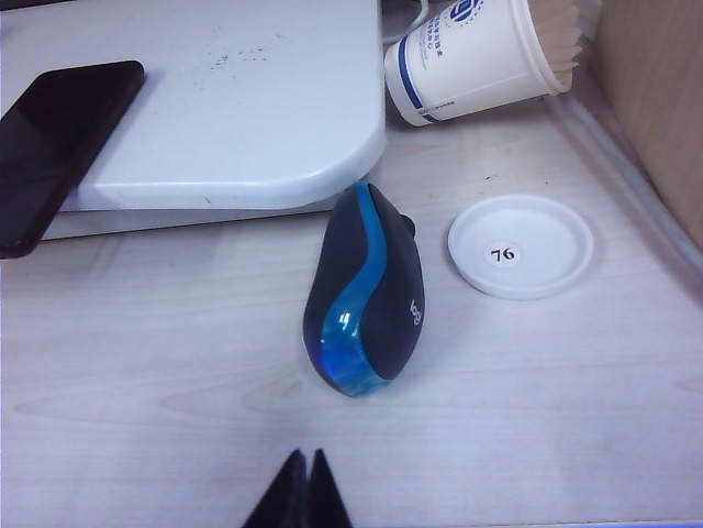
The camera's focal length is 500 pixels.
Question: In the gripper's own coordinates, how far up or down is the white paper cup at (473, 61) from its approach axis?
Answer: Up 3.3 centimeters.

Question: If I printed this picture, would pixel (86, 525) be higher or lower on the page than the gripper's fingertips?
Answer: Lower.

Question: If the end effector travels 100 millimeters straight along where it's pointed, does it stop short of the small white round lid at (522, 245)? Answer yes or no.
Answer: Yes.

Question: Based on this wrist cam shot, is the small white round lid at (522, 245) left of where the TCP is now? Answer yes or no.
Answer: No.

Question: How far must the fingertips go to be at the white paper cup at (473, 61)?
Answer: Approximately 23.9 centimeters.

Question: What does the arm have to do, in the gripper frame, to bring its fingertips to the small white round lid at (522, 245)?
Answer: Right 8.8 centimeters, down 4.2 centimeters, forward 15.8 centimeters.

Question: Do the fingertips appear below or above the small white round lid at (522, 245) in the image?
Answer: Below.

